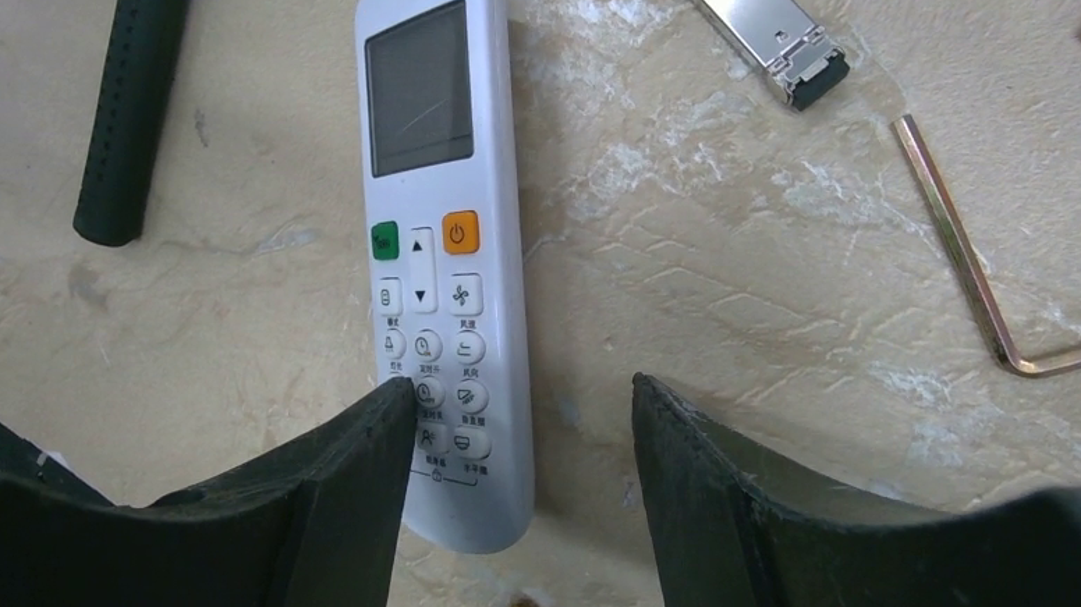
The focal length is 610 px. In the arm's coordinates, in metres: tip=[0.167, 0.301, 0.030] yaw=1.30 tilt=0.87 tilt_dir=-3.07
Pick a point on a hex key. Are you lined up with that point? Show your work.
Hex key: pixel (1071, 364)
Where the gripper would land if lowered vertically: (523, 392)
Offset right in the picture ≈ 0.113 m
Offset up in the picture ≈ 0.012 m
Picture right, in the arm's axes = (cos(yaw), sin(yaw)) = (cos(1.30), sin(1.30)) = (0.267, 0.964)
Picture up, in the arm's axes = (-sin(yaw), cos(yaw)) = (-0.964, 0.267)
Move = offset right × picture right + offset up × picture up = 0.113 × (0.267, 0.964) + 0.012 × (-0.964, 0.267) = (0.019, 0.112) m
Target = tip + move = (0.167, 0.301) + (0.019, 0.112) = (0.186, 0.413) m
Distance to move = √(0.019² + 0.112²) = 0.114 m
Lined up (within 0.02 m)? 0.114 ≥ 0.02, so no
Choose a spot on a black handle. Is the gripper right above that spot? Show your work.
Black handle: pixel (148, 13)
Where the gripper would land if lowered vertically: (523, 392)
Offset right in the picture ≈ -0.122 m
Offset up in the picture ≈ 0.110 m
Picture right, in the arm's axes = (cos(yaw), sin(yaw)) = (cos(1.30), sin(1.30)) = (0.267, 0.964)
Picture up, in the arm's axes = (-sin(yaw), cos(yaw)) = (-0.964, 0.267)
Move = offset right × picture right + offset up × picture up = -0.122 × (0.267, 0.964) + 0.110 × (-0.964, 0.267) = (-0.139, -0.088) m
Target = tip + move = (0.167, 0.301) + (-0.139, -0.088) = (0.028, 0.213) m
Distance to move = √((-0.139)² + (-0.088)²) = 0.165 m
Lined up (within 0.02 m)? 0.165 ≥ 0.02, so no
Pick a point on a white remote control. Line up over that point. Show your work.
White remote control: pixel (431, 13)
Where the gripper would land if lowered vertically: (523, 392)
Offset right in the picture ≈ -0.018 m
Offset up in the picture ≈ 0.091 m
Picture right, in the arm's axes = (cos(yaw), sin(yaw)) = (cos(1.30), sin(1.30)) = (0.267, 0.964)
Picture up, in the arm's axes = (-sin(yaw), cos(yaw)) = (-0.964, 0.267)
Move = offset right × picture right + offset up × picture up = -0.018 × (0.267, 0.964) + 0.091 × (-0.964, 0.267) = (-0.093, 0.007) m
Target = tip + move = (0.167, 0.301) + (-0.093, 0.007) = (0.074, 0.308) m
Distance to move = √((-0.093)² + 0.007²) = 0.093 m
Lined up to begin with (within 0.02 m)? 0.093 ≥ 0.02, so no
